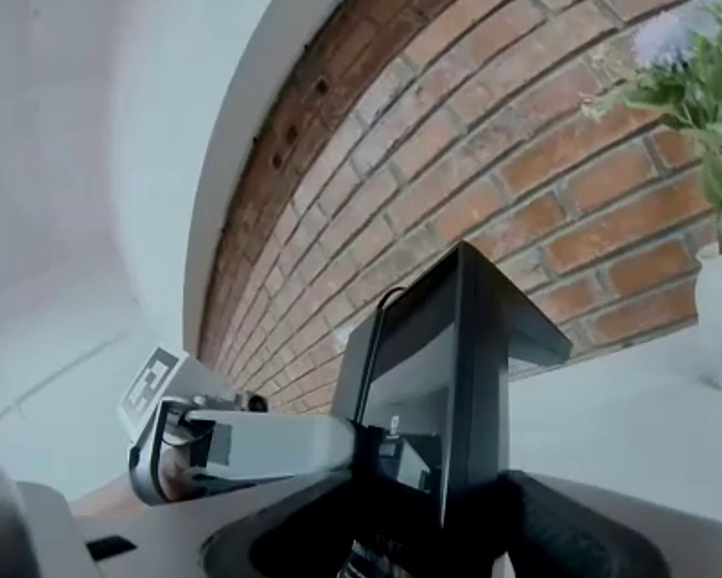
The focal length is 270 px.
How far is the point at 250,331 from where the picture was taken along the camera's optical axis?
3.411 feet

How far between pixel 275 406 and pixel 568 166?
1335 millimetres

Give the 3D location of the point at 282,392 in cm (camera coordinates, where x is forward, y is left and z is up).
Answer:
(106.7, 33.0, -40.6)

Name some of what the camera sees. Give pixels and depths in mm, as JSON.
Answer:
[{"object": "telephone", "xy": [453, 386], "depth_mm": 77}]

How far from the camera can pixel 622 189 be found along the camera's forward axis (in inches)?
8.84

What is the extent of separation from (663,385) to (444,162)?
0.40m

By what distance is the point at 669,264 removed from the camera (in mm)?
199

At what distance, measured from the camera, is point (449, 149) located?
0.36 m

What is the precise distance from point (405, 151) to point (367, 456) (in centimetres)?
42.5

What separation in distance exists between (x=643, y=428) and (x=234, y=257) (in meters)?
1.05

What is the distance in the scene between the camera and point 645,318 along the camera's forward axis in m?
0.23

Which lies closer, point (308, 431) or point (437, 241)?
point (308, 431)

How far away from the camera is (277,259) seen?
74.0 centimetres

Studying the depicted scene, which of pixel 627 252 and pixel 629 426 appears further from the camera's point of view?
pixel 627 252

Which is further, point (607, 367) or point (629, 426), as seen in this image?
point (607, 367)

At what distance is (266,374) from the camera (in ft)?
3.62

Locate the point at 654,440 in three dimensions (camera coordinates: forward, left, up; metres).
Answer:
(0.124, -0.251, -0.124)

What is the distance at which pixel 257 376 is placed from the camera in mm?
1189
